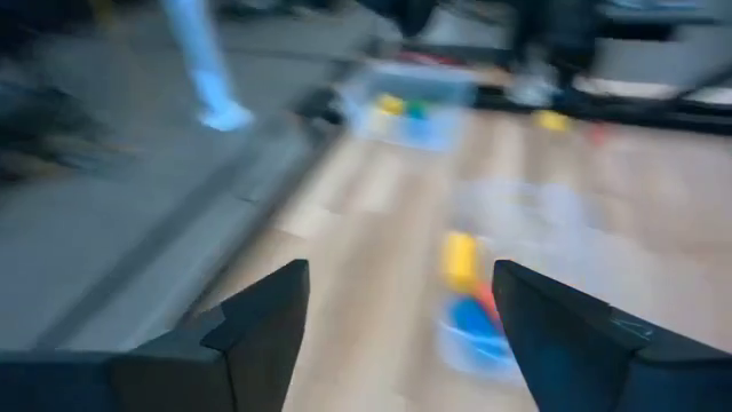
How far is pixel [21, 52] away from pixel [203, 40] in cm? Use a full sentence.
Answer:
distance from pixel [21, 52] to pixel [203, 40] is roughly 185 cm
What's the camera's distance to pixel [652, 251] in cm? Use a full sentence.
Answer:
As far as I can tell, pixel [652, 251] is 43 cm from the camera.
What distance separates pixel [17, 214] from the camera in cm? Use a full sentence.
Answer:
In this image, the depth of pixel [17, 214] is roughly 186 cm.
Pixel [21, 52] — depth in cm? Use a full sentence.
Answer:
The camera sees pixel [21, 52] at a depth of 281 cm.
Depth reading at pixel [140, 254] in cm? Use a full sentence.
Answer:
The distance between the lens and pixel [140, 254] is 162 cm.
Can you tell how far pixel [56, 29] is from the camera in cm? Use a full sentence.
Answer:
From the lens, pixel [56, 29] is about 308 cm away.
